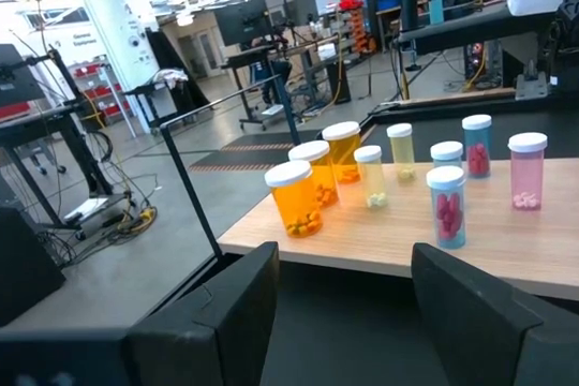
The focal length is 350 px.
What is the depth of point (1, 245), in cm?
164.7
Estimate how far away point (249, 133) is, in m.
3.345
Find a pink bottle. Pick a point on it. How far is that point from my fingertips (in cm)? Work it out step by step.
Where the fingertips would meet: pixel (347, 256), depth ≈ 11.0 cm
Pink bottle: pixel (528, 144), depth ≈ 26.7 cm
Ahead = object depth − fingertip depth = 26.7 − 11.0 = 15.7 cm
Right of the fingertips ≈ 15.5 cm
Down from the fingertips ≈ -5.9 cm
Straight-line distance = √(ahead² + right² + down²) = √(15.7² + 15.5² + (-5.9)²) = 22.8 cm
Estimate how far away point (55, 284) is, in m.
1.840
